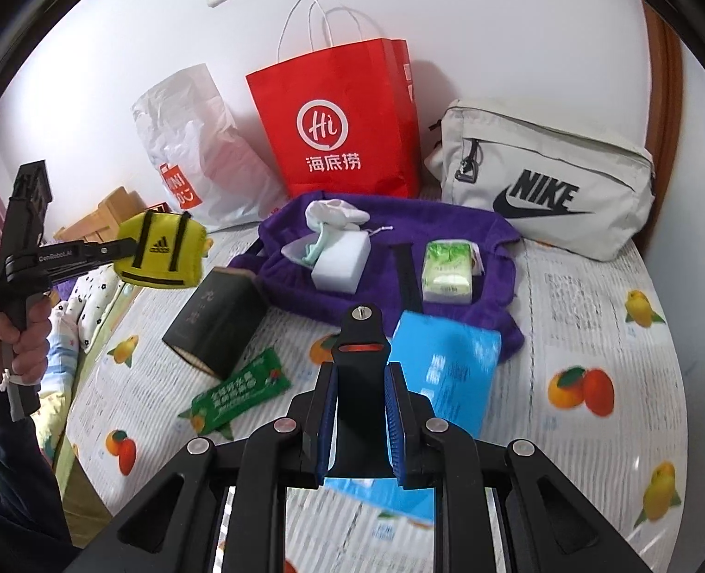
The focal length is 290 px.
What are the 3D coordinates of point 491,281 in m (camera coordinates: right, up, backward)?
(0.146, 0.006, -0.277)

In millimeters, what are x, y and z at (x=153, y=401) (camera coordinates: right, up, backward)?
(-263, -147, -285)

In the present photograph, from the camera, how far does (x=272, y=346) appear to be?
1.029ft

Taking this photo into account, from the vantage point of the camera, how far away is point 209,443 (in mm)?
61

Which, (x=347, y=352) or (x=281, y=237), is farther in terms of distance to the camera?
(x=281, y=237)

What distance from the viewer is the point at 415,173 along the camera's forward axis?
44.1 centimetres

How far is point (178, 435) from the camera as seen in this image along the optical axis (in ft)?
0.81

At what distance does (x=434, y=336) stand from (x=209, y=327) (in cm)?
22.2

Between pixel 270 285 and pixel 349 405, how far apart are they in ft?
0.80

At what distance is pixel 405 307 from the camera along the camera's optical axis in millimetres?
310

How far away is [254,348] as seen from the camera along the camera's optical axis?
318 mm

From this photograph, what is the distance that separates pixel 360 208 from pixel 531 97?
1.211ft

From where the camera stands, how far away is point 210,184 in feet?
1.39

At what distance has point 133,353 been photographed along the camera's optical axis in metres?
0.36

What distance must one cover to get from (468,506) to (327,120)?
43.8 centimetres

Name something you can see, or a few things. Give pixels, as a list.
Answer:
- bench (632,261)

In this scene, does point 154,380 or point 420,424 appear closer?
point 420,424
